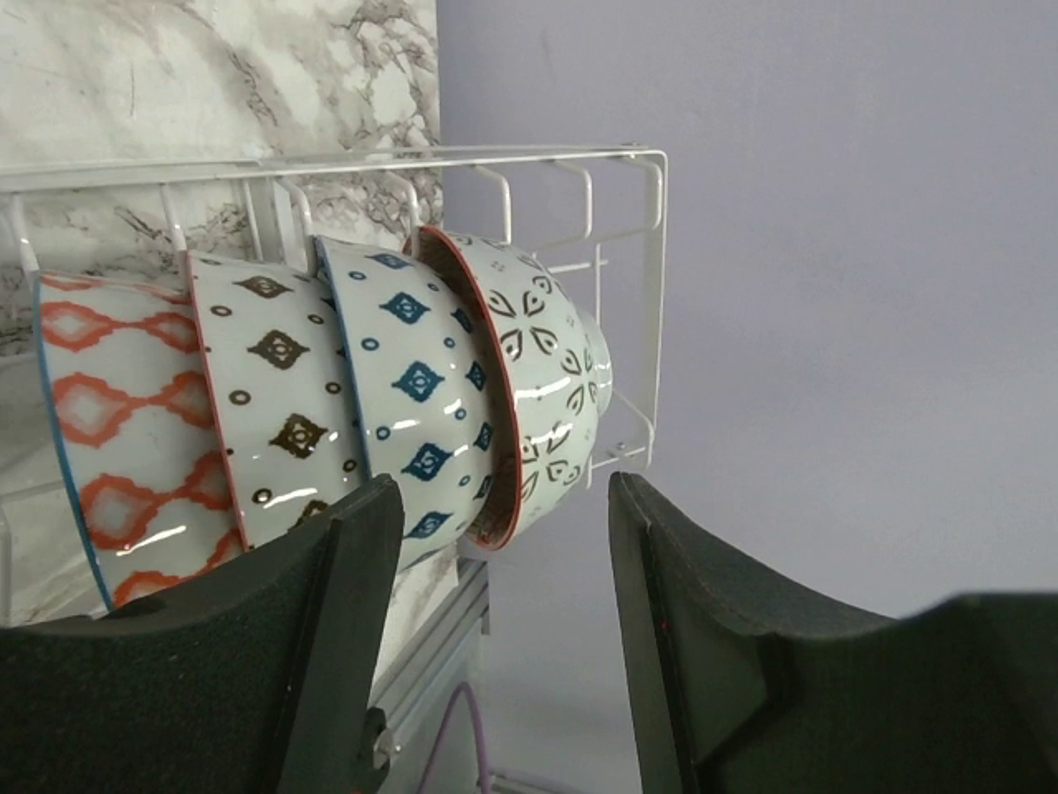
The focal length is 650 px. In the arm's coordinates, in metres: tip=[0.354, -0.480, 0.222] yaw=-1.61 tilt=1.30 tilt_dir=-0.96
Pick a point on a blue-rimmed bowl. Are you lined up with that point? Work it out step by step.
Blue-rimmed bowl: pixel (424, 376)
Spot straight below the gripper: (324, 464)
Gap right in the image ≈ 0.022 m
Gap up in the image ≈ 0.020 m
Image right, in the arm's axes = (cos(yaw), sin(yaw)) = (cos(-1.61), sin(-1.61)) = (-0.039, -0.999)
Image up, in the arm's axes = (-sin(yaw), cos(yaw)) = (0.999, -0.039)
Move = gap right × image right + gap up × image up = 0.022 × (-0.039, -0.999) + 0.020 × (0.999, -0.039) = (0.019, -0.023) m
New position = tip + move = (0.354, -0.480) + (0.019, -0.023) = (0.373, -0.503) m
Distance to move = √(0.019² + (-0.023)²) = 0.030 m
Lined up (within 0.02 m)? 0.030 ≥ 0.02, so no
